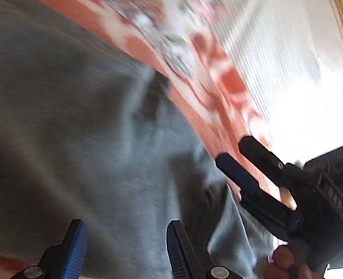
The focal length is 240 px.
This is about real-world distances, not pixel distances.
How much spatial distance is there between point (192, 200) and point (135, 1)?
1.076 feet

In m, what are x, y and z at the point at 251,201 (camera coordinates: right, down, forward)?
(0.093, 0.068, 0.262)

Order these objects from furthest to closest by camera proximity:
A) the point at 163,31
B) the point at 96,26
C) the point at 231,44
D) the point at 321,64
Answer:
the point at 321,64 > the point at 231,44 > the point at 163,31 > the point at 96,26

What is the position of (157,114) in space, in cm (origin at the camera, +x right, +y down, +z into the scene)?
(-1.6, -2.9, 28.1)

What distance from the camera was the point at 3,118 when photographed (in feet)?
0.42

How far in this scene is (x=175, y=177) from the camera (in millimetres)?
287

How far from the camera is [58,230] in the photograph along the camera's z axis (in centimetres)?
14.4

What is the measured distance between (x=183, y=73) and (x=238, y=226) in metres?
0.30

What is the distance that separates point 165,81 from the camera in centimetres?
31.6

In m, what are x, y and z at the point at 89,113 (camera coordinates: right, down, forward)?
(-0.069, -0.022, 0.197)

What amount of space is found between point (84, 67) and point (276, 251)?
259 millimetres

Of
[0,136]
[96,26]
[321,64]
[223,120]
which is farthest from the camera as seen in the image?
[321,64]

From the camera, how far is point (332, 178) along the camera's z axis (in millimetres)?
218

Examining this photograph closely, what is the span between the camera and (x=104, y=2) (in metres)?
0.32

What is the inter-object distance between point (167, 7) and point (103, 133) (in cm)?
29.8

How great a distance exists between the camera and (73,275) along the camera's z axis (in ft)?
0.26

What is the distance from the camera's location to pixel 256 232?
40.7 cm

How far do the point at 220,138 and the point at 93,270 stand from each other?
1.349 feet

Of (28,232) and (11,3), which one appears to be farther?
(11,3)

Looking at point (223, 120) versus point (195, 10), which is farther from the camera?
point (223, 120)

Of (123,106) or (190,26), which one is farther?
(190,26)

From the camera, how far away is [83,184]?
174 millimetres

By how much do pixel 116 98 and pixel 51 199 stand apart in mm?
119
